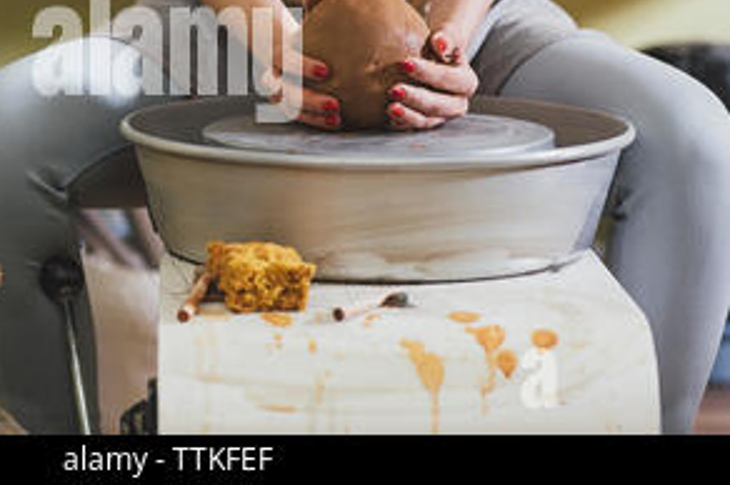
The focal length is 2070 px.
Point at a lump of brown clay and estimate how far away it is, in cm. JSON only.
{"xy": [363, 48], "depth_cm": 181.6}
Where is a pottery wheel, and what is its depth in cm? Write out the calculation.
Pixel: (386, 143)
Opposite edges: (203, 138), (553, 138)
Size in the image = 553 − 203 = 350 px
Real size ≈ 30.2 cm
Distance = focal length × real size ÷ size in the image = 2070 × 30.2 ÷ 350 = 178.6 cm
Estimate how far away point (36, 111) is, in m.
2.07
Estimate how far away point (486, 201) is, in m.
1.67
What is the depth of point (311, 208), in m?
1.69
